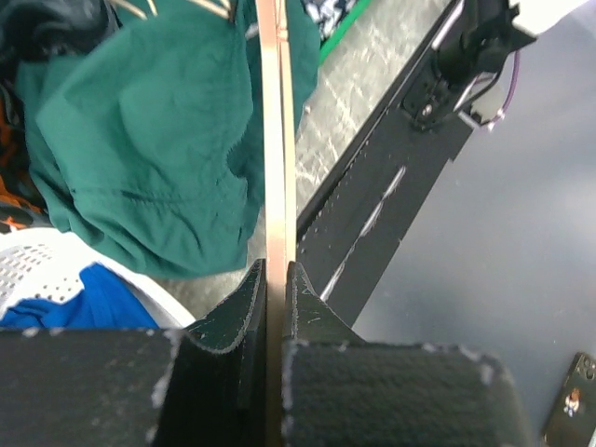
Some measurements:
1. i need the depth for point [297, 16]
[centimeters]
Roughly 39.5 centimeters.
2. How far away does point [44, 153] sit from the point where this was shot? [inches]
Roughly 13.5 inches.
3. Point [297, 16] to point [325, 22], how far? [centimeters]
Roughly 8.8 centimeters.
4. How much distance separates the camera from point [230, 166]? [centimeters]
Roughly 39.1 centimeters.
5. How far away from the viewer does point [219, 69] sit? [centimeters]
Roughly 34.9 centimeters.
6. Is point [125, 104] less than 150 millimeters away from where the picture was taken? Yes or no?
No.
